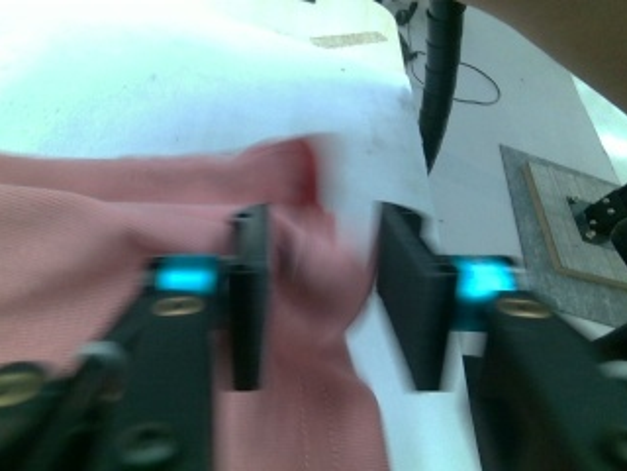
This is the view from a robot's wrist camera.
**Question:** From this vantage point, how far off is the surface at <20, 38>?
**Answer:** 18 centimetres.

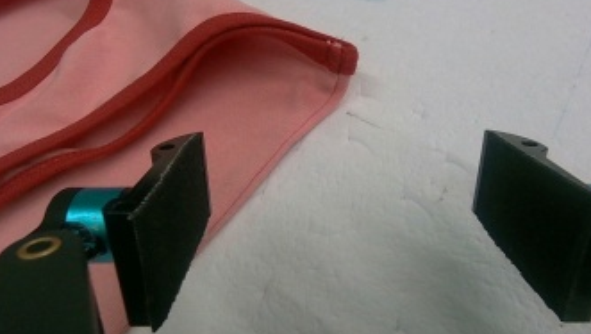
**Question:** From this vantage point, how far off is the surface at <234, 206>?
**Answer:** 13 centimetres.

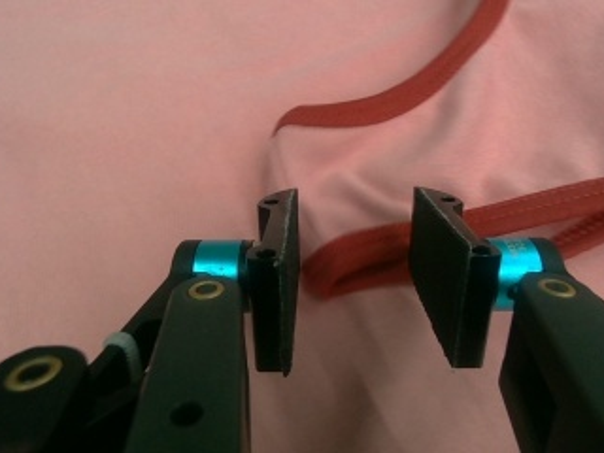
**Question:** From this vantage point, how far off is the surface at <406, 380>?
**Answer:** 10 centimetres.

